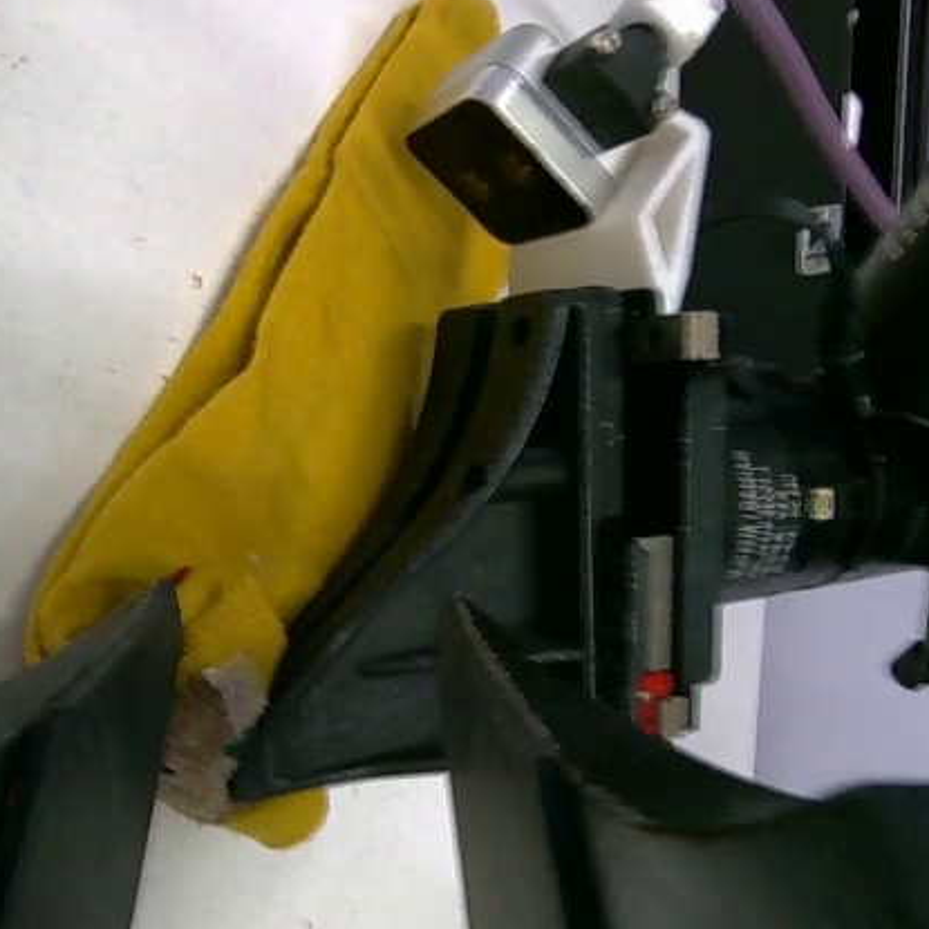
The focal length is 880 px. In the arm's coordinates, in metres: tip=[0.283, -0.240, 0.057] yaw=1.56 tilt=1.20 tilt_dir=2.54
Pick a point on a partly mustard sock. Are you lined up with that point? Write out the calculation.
Partly mustard sock: pixel (238, 495)
Where the gripper would land if lowered vertically: (123, 593)
Offset right in the image ≈ 0.021 m
Offset up in the image ≈ 0.019 m
Image right, in the arm's axes = (cos(yaw), sin(yaw)) = (cos(1.56), sin(1.56)) = (0.011, 1.000)
Image up, in the arm's axes = (-sin(yaw), cos(yaw)) = (-1.000, 0.011)
Move = offset right · image right + offset up · image up = 0.021 · (0.011, 1.000) + 0.019 · (-1.000, 0.011) = (-0.019, 0.021) m
Goal = tip + move = (0.283, -0.240) + (-0.019, 0.021) = (0.264, -0.219) m
Distance to move = √((-0.019)² + 0.021²) = 0.028 m
Lined up (within 0.02 m)? 0.028 ≥ 0.02, so no
